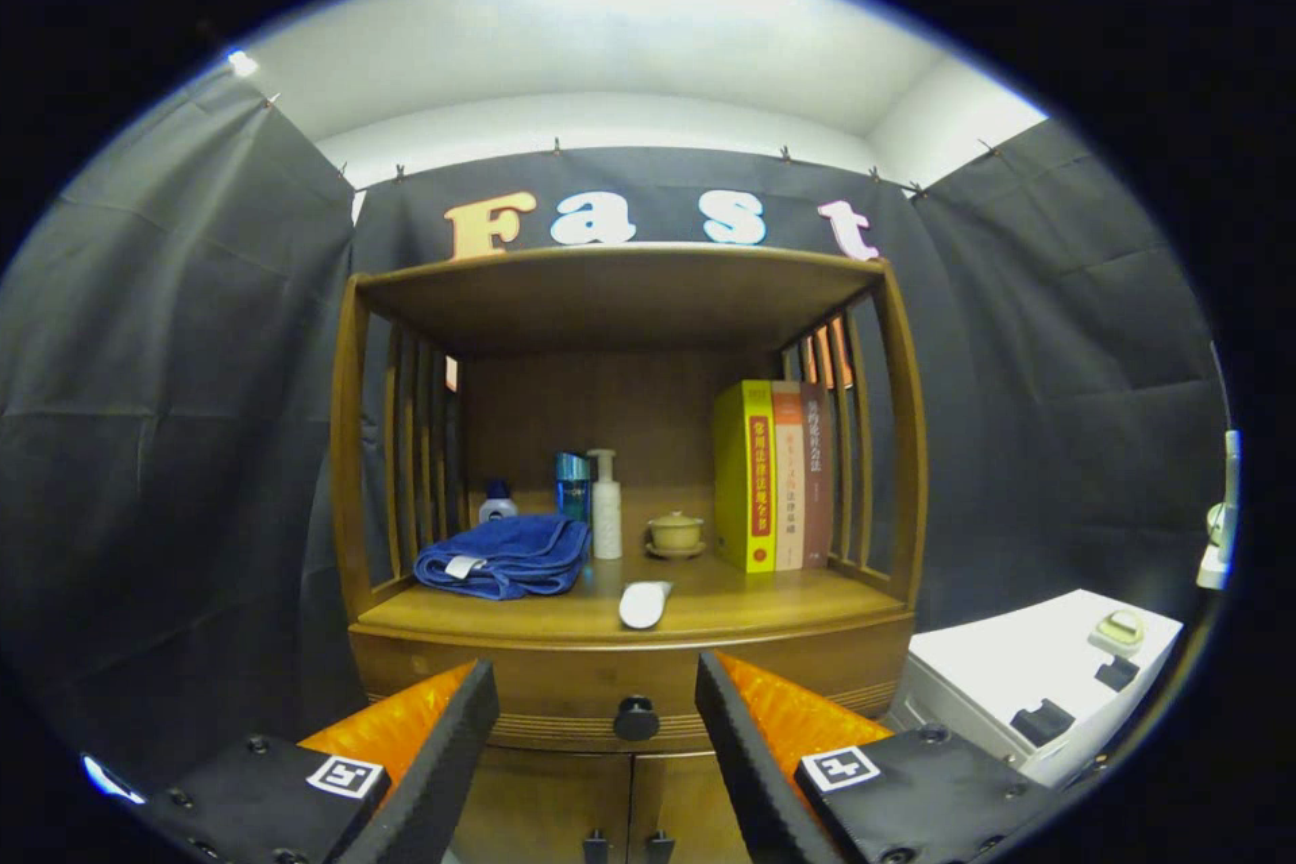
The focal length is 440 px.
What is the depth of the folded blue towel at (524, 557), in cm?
54.2
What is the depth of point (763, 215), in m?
1.21
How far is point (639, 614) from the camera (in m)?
0.38
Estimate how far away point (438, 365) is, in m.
0.66
